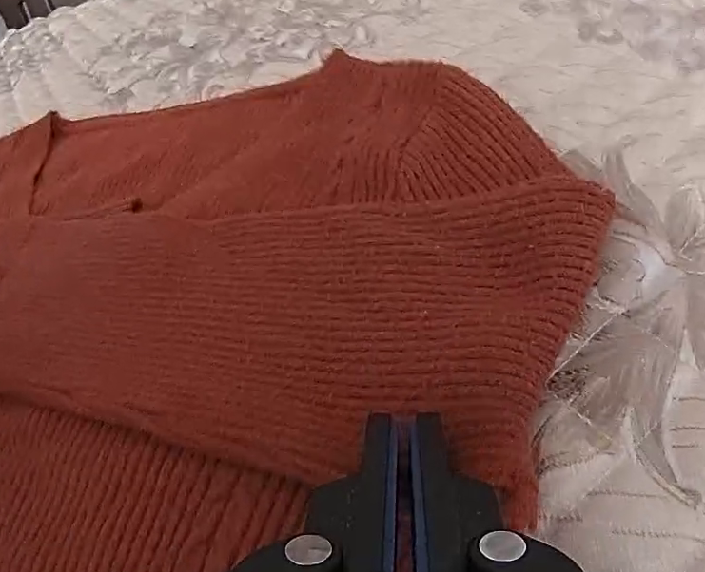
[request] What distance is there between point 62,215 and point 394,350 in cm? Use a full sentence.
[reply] In the real scene, point 62,215 and point 394,350 are separated by 17.4 centimeters, point to point.
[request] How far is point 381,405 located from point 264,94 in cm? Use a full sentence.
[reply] The estimated distance from point 264,94 to point 381,405 is 17.9 centimeters.
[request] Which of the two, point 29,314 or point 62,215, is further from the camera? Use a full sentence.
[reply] Comparing how far point 29,314 and point 62,215 are from the camera, the farther is point 62,215.
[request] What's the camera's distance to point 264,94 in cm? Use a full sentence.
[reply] Point 264,94 lies at roughly 26.0 centimeters from the camera.
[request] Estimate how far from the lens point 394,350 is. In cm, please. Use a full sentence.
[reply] The picture puts point 394,350 at a depth of 14.1 centimeters.
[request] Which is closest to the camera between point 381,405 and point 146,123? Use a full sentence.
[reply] Weighing point 381,405 against point 146,123 for camera distance, the nearer is point 381,405.
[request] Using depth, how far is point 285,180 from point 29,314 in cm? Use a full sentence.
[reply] Point 29,314 lies at a distance from point 285,180 of about 10.7 centimeters.
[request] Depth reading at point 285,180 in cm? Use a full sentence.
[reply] From the look of it, point 285,180 is 20.7 centimeters from the camera.
